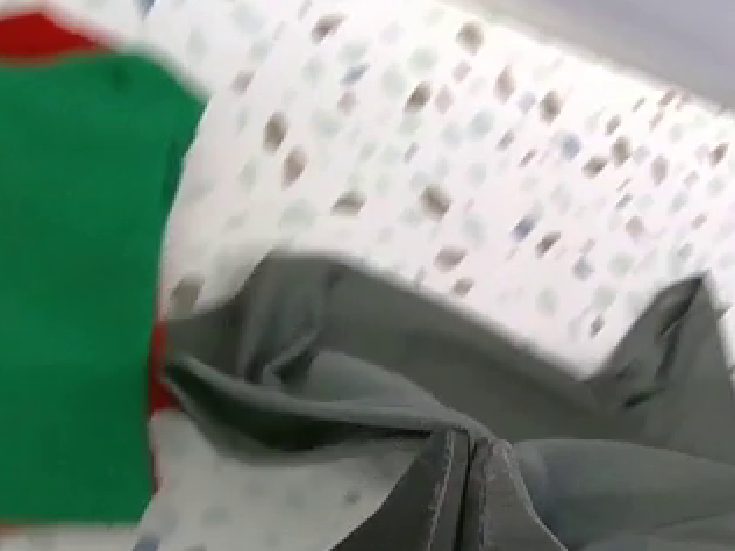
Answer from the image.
Query: Checking: how far is the spot at pixel (705, 87) from my camera right now?
Result: roughly 736 mm
Query: Let me know whether the spot at pixel (608, 370) is farther from the camera than 900 mm. True or false?
Result: false
Query: Which one is less deep in the scene, the spot at pixel (250, 340) or the spot at pixel (317, 91)?
Result: the spot at pixel (250, 340)
Query: In three-dimensional space, how far apart are the spot at pixel (338, 63) and the spot at pixel (705, 87)?
Result: roughly 338 mm
Query: In this picture, how far from the camera is the spot at pixel (243, 173)?
Result: roughly 546 mm
